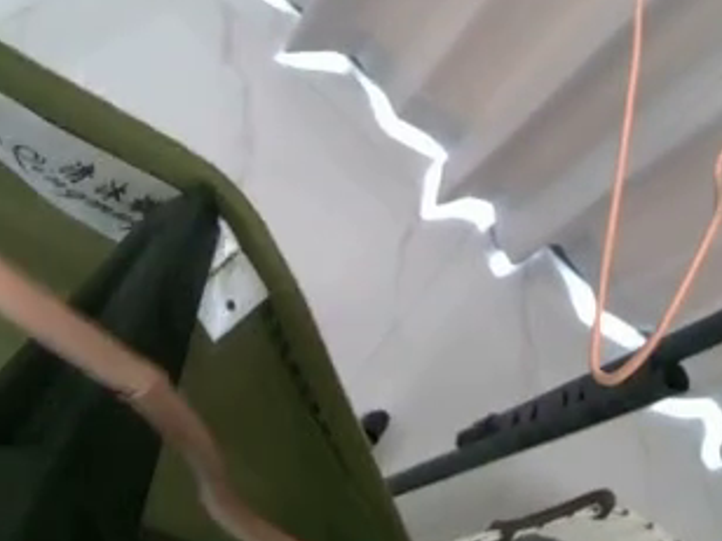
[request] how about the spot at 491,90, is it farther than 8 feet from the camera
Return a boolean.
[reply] false
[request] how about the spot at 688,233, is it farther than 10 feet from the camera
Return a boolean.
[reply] false
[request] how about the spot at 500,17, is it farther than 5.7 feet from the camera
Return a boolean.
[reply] false
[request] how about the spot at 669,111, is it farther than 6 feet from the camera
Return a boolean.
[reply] false
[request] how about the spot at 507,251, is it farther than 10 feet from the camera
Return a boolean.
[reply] false
